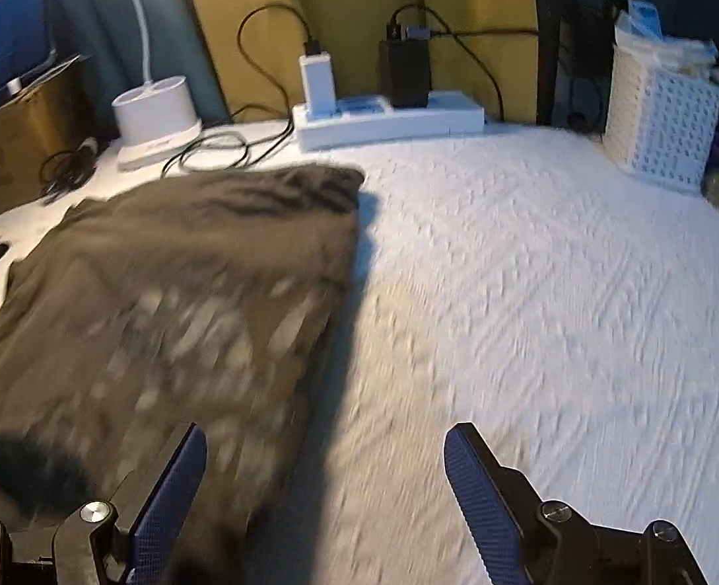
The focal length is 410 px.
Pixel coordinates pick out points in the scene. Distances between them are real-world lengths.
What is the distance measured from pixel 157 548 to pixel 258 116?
473 mm

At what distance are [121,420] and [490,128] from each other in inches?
16.58

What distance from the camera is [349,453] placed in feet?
0.551

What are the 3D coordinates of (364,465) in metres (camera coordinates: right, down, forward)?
(0.003, 0.074, 0.165)

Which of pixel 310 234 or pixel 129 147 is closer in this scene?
pixel 310 234

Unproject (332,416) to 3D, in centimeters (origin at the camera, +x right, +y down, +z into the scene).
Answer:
(-1.2, 5.7, 18.1)

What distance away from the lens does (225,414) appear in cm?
16.1

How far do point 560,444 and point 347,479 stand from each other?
3.93 inches

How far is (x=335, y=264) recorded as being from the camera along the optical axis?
0.238 metres

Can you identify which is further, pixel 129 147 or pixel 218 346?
pixel 129 147

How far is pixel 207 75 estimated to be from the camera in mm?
407

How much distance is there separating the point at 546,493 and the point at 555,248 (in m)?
0.171

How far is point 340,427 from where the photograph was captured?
177 millimetres

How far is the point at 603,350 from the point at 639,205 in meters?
0.187

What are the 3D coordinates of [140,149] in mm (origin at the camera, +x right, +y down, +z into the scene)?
(-246, -170, 399)

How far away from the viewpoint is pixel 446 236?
271mm

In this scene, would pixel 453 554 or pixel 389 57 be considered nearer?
pixel 453 554

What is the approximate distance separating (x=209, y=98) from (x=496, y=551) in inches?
20.07

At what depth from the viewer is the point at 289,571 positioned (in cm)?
12.8

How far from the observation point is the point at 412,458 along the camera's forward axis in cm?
16.6

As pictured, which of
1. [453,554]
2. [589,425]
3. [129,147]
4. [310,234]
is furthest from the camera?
[129,147]

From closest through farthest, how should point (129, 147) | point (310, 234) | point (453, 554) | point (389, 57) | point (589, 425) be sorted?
point (453, 554)
point (589, 425)
point (310, 234)
point (389, 57)
point (129, 147)

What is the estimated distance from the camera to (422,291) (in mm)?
236
